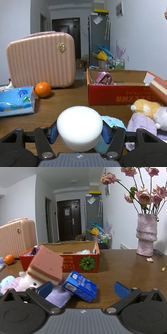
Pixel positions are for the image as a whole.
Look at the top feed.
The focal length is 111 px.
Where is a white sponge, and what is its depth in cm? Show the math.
Location: (79, 125)
Endpoints: (59, 135), (102, 120)
Size in the image = sqrt((102 - 59)**2 + (135 - 120)**2) = 46 px
Actual size ~ 4.9 cm
Distance = focal length * actual size / size in the image = 111 * 4.9 / 46 = 11.8 cm
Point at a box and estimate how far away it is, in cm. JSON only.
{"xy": [110, 95], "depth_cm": 33.0}
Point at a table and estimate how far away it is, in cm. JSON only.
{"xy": [66, 100], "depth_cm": 38.8}
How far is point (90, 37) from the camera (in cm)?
264.5
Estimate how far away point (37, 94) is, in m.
0.392
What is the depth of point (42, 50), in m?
0.395
